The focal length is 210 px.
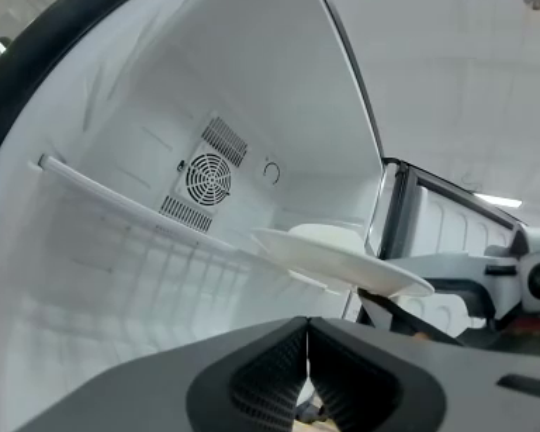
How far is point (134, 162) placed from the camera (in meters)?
0.251

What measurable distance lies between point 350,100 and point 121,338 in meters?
0.433

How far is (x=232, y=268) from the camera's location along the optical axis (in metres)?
0.401

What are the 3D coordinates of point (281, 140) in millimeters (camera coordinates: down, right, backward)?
(-143, 20, -386)

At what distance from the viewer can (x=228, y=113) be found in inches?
13.37

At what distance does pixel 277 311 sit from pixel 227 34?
0.423m

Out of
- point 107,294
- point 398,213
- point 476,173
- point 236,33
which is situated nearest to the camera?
point 236,33

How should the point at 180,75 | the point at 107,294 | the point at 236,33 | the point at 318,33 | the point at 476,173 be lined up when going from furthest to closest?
the point at 476,173 > the point at 180,75 > the point at 107,294 > the point at 236,33 > the point at 318,33

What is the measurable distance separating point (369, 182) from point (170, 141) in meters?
0.334

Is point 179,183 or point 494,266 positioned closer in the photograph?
point 494,266

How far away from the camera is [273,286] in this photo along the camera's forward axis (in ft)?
1.263

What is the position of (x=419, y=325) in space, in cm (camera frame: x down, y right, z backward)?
(6.8, 8.9, -10.1)

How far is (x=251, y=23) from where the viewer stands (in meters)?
0.194

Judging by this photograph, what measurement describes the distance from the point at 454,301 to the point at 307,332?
0.359 metres

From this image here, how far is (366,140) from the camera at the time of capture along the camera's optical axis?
0.304 meters

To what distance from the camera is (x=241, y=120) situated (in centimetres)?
35.9

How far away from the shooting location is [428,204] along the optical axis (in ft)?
1.047

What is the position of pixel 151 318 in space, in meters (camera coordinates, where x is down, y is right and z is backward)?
(0.153, -0.183, -0.289)

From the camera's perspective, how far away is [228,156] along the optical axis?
1.167 ft

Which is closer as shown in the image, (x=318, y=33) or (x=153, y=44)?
(x=318, y=33)

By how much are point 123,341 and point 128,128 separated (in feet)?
0.874

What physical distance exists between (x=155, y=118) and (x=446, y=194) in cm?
49.4
